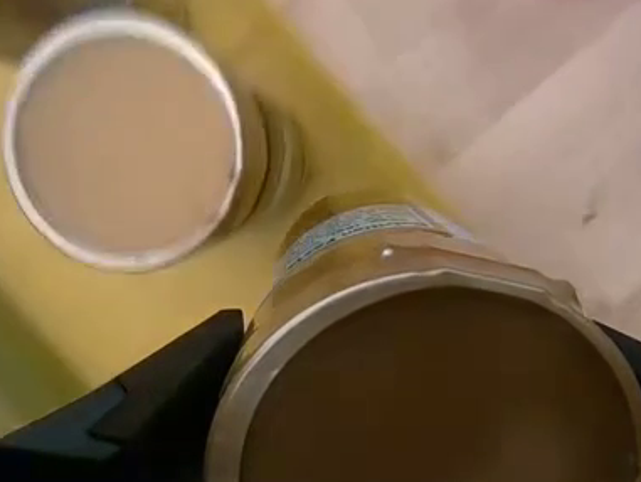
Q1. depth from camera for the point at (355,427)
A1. 6.9 cm.

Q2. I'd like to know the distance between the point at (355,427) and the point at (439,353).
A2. 1.4 cm.

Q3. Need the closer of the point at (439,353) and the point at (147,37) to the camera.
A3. The point at (439,353).

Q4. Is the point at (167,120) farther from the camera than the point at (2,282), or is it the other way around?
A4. The point at (2,282).

